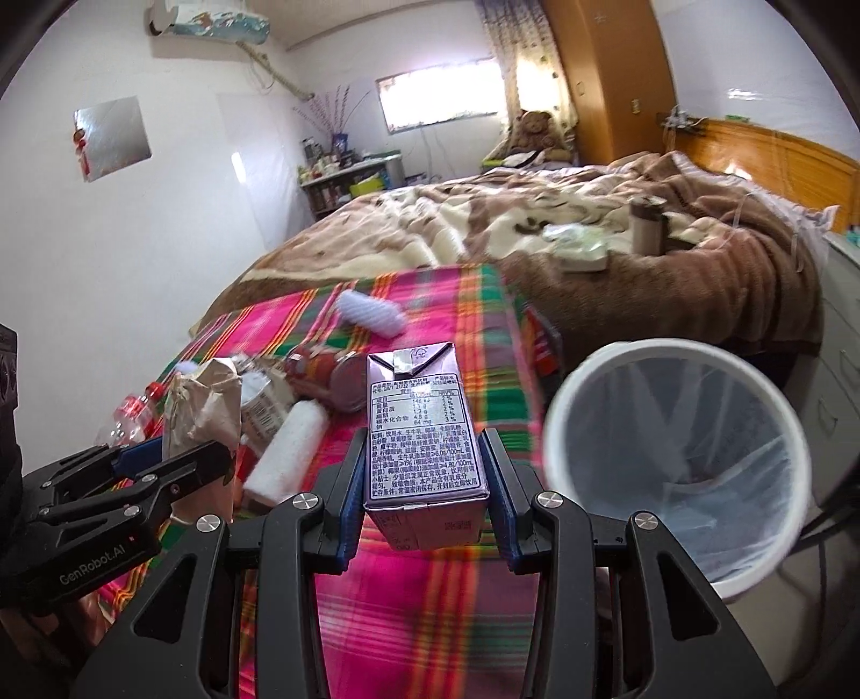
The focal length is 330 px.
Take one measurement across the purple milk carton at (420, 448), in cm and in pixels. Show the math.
Real span ~ 3.4 cm
Opposite edges: (366, 456), (475, 440)
Apparent span = sqrt((475 - 366)**2 + (456 - 440)**2) = 110 px
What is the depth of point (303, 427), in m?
0.256
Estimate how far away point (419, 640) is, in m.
0.128
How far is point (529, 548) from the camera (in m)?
0.064
